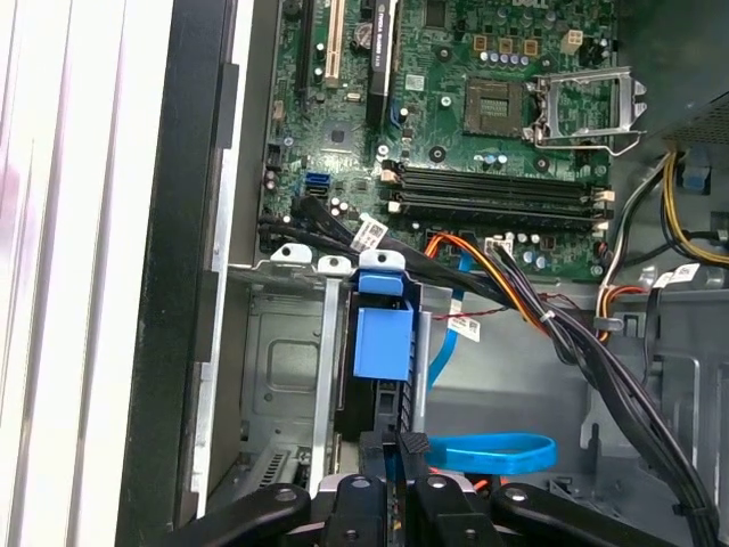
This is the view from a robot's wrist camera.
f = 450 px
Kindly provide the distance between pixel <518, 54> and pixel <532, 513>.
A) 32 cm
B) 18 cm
A
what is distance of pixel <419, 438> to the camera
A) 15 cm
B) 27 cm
A
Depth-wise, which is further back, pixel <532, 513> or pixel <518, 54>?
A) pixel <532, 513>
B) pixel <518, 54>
B
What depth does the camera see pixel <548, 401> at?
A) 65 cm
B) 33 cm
B
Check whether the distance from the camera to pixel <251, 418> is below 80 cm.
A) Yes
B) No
A
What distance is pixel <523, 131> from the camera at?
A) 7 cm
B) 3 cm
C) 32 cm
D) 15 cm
C
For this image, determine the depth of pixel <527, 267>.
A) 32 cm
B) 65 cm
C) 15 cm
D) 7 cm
A
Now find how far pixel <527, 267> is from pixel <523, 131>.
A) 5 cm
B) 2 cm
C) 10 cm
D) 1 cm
C
